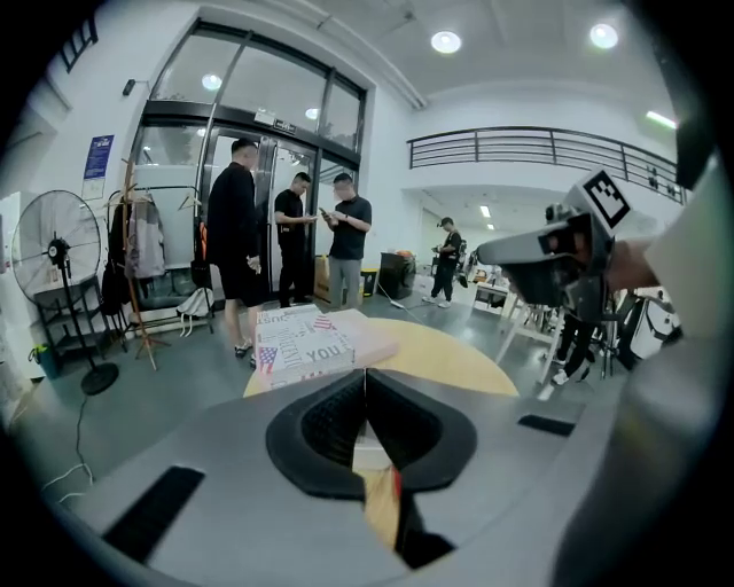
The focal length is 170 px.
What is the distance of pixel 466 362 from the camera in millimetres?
381

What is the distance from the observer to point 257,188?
1856 millimetres

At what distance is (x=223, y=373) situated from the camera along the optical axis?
1.008 meters

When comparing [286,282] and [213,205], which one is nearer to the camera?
[213,205]

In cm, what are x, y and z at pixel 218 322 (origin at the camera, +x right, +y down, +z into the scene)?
(-168.3, 39.8, 161.9)

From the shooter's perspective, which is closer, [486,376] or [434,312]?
[486,376]

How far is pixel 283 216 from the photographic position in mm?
1771

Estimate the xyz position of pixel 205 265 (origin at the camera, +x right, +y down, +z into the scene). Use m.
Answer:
(-1.580, -0.229, 1.351)

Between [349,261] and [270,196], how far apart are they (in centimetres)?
151.1

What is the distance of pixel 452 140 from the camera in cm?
277.1

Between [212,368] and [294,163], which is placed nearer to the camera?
[212,368]

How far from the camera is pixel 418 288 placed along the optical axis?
3.884 m

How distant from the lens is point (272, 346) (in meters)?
0.285

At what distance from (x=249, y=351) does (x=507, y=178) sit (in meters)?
4.460

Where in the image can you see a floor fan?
[59,258]

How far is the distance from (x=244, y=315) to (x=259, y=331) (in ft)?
6.658

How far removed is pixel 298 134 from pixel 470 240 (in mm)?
5903

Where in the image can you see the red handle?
(398, 487)

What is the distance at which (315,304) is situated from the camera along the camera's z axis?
2.465 m
